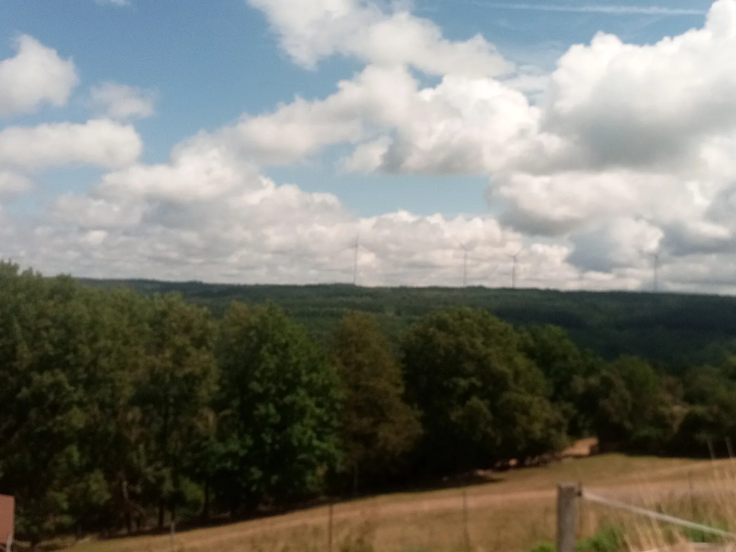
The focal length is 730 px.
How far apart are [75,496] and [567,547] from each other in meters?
33.6

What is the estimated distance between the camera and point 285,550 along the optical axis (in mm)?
10404

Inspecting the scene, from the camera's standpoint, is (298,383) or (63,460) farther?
(298,383)

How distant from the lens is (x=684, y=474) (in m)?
35.3

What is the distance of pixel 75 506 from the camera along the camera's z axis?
3584 centimetres

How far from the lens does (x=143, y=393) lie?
39.9 meters

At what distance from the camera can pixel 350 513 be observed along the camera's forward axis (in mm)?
25592

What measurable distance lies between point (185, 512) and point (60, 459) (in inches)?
602

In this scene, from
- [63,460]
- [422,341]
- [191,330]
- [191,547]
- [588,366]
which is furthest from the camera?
[588,366]

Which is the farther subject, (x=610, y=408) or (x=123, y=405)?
(x=610, y=408)

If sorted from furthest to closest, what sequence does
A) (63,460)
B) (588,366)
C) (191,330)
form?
1. (588,366)
2. (191,330)
3. (63,460)

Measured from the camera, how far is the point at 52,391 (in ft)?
107

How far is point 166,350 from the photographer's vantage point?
39.6 m

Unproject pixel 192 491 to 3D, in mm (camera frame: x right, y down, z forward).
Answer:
(-9901, 12229, 42112)

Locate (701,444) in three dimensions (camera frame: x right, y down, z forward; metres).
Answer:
(24.77, 12.54, 53.02)

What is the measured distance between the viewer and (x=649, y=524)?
19.4ft

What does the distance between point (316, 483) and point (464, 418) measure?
1045cm

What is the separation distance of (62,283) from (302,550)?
28693 millimetres

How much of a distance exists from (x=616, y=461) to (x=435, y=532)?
40402 mm

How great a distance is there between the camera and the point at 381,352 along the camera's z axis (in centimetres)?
4768

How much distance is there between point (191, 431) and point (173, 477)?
2558 mm

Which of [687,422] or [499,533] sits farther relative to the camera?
[687,422]

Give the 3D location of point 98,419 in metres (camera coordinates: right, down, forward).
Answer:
(-13.11, 7.02, 36.54)
